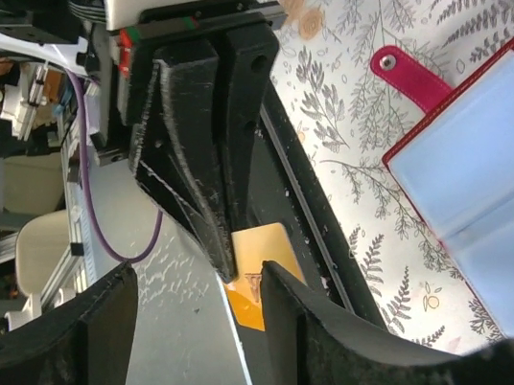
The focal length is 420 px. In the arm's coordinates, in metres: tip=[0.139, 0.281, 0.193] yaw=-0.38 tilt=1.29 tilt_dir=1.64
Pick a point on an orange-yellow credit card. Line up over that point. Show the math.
Orange-yellow credit card: pixel (261, 242)
Spot straight below the gripper: (459, 271)
Error right in the picture ≈ -0.017 m
Error up in the picture ≈ 0.013 m
Picture right, in the arm's axes = (cos(yaw), sin(yaw)) = (cos(-0.38), sin(-0.38)) = (0.929, -0.371)
Picture up, in the arm's axes = (-sin(yaw), cos(yaw)) = (0.371, 0.929)
Move = error right × picture right + error up × picture up = -0.017 × (0.929, -0.371) + 0.013 × (0.371, 0.929) = (-0.011, 0.018) m
New position = tip + move = (0.139, 0.281) + (-0.011, 0.018) = (0.128, 0.299) m
Distance to move = √((-0.011)² + 0.018²) = 0.021 m
Lined up before moving (within 0.02 m)? 0.021 ≥ 0.02, so no
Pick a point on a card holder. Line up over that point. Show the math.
Card holder: pixel (495, 166)
Spot straight below the gripper: (459, 271)
Error right in the picture ≈ 0.029 m
Error up in the picture ≈ 0.059 m
Picture right, in the arm's axes = (cos(yaw), sin(yaw)) = (cos(-0.38), sin(-0.38)) = (0.929, -0.371)
Picture up, in the arm's axes = (-sin(yaw), cos(yaw)) = (0.371, 0.929)
Move = error right × picture right + error up × picture up = 0.029 × (0.929, -0.371) + 0.059 × (0.371, 0.929) = (0.049, 0.044) m
New position = tip + move = (0.139, 0.281) + (0.049, 0.044) = (0.188, 0.325) m
Distance to move = √(0.049² + 0.044²) = 0.066 m
Lined up before moving (within 0.02 m)? 0.066 ≥ 0.02, so no
